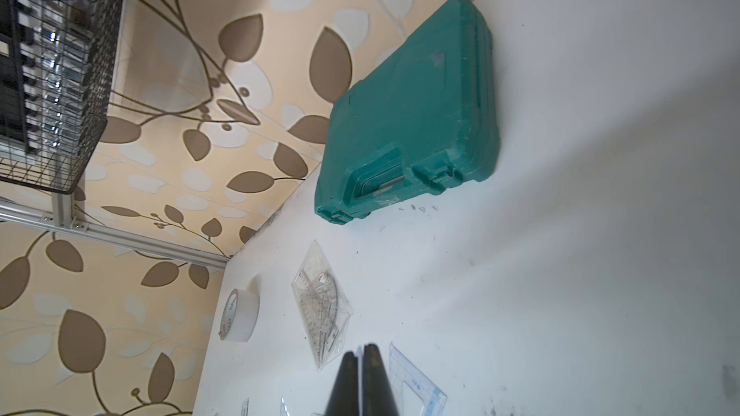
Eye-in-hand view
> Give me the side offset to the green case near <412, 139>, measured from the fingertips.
53 mm right
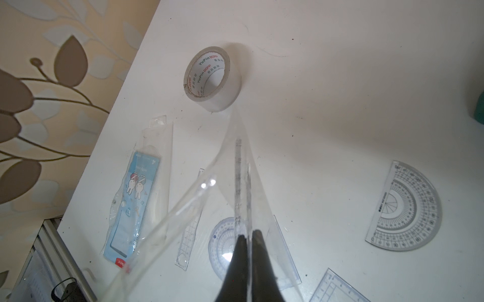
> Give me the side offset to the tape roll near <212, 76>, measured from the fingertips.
72 mm left
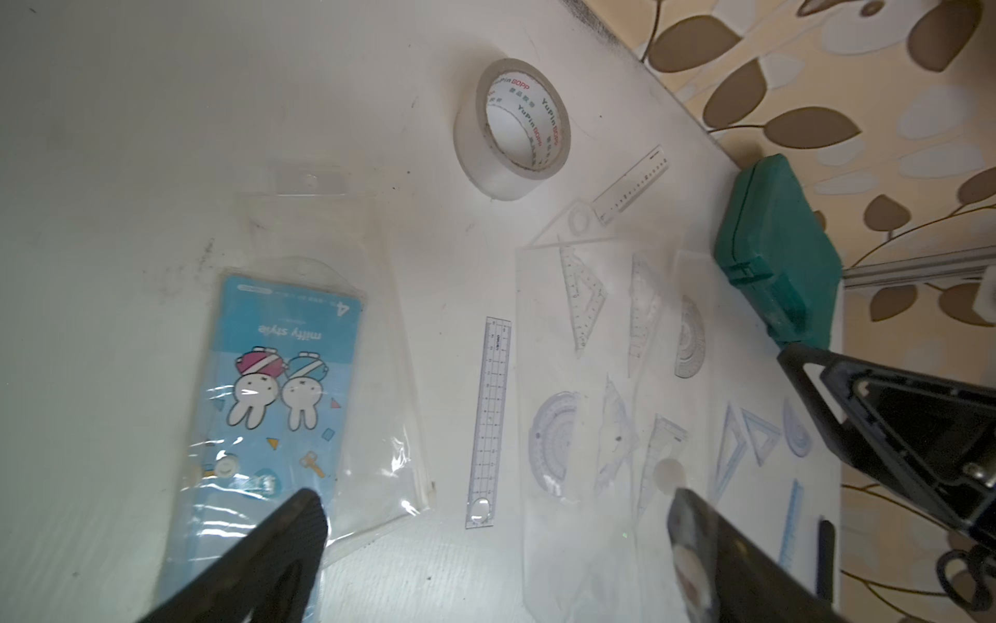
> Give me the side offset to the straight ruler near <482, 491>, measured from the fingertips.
11 mm left
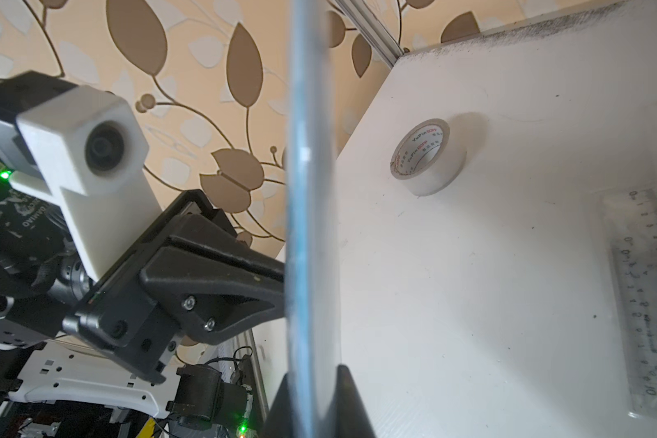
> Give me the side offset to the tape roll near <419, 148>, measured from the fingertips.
170 mm right
